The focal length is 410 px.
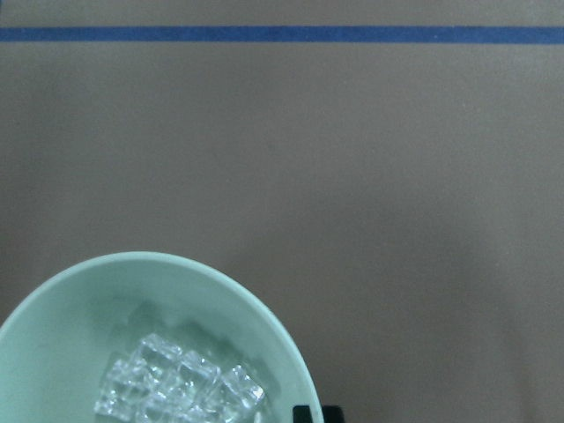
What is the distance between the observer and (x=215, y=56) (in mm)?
243

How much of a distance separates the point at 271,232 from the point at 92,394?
11.9 centimetres

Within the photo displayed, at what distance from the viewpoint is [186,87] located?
9.57 inches

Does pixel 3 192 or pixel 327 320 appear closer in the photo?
pixel 327 320

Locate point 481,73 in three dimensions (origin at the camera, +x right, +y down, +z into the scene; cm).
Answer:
(10.5, -7.2, 21.5)

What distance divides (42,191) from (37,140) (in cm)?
3.4

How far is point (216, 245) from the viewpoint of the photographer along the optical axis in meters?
0.23

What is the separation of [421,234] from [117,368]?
0.17m

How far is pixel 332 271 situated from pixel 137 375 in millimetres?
110

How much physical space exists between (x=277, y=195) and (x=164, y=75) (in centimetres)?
10.3

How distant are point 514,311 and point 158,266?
0.17 metres

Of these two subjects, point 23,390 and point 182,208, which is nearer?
point 23,390

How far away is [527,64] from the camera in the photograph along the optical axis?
0.694ft

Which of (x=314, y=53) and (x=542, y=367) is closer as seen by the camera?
(x=542, y=367)

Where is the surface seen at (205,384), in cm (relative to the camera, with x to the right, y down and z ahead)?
(-3.7, 8.5, 19.7)

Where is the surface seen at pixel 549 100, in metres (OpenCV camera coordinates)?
(0.136, -0.056, 0.208)

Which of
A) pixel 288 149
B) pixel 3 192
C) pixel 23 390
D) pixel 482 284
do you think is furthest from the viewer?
pixel 3 192

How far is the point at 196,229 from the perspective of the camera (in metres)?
0.23

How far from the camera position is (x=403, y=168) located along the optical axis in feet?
0.71

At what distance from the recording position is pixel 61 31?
10.40 inches

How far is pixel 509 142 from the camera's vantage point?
0.21m

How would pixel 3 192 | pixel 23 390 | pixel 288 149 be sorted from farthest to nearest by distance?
pixel 3 192
pixel 288 149
pixel 23 390

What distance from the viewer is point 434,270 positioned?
0.20 meters
